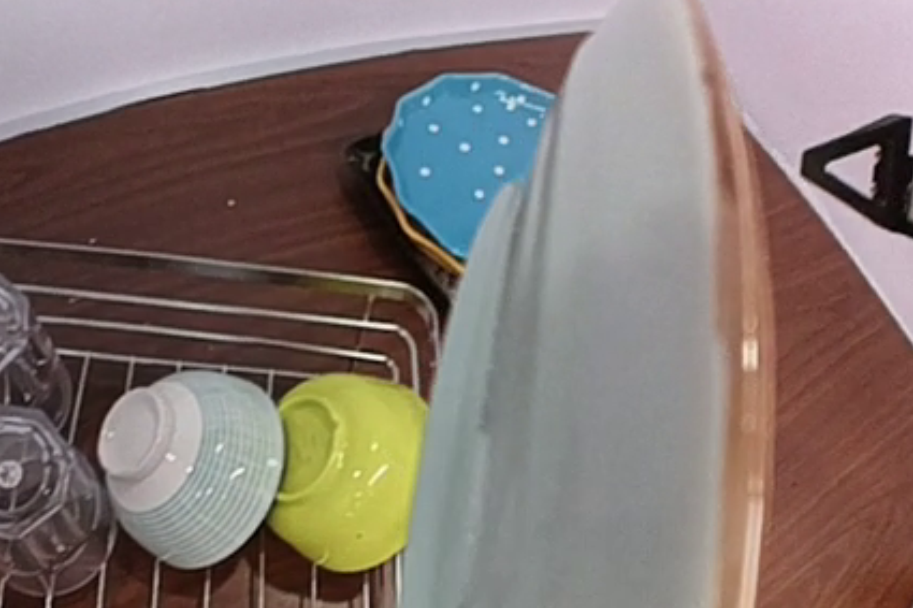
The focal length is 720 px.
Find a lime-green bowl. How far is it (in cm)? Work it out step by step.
Pixel: (355, 428)
Edge pixels: (328, 567), (358, 376)
Size in pixels = sqrt((358 - 328)^2 + (567 - 376)^2) = 193 px
Actual size: about 10.2 cm
Distance = focal length * actual size / size in pixels = 720 * 10.2 / 193 = 38.1 cm
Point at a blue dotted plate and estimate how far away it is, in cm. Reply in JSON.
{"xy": [460, 138], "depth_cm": 56.3}
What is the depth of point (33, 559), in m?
0.296
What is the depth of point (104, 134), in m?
0.531
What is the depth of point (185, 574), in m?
0.387
